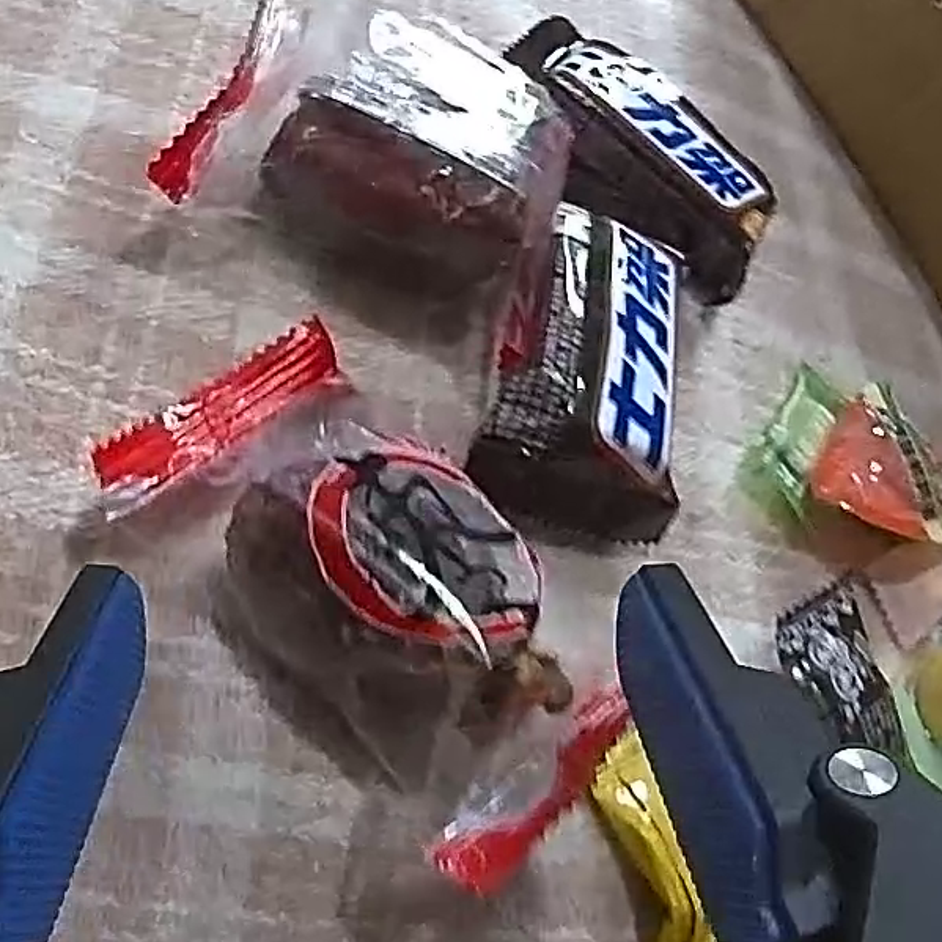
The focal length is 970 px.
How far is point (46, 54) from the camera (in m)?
0.173
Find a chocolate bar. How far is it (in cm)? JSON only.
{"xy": [570, 448], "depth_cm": 15.6}
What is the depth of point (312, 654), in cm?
12.2
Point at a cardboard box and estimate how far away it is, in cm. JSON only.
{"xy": [919, 22], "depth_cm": 23.4}
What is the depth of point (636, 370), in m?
0.165
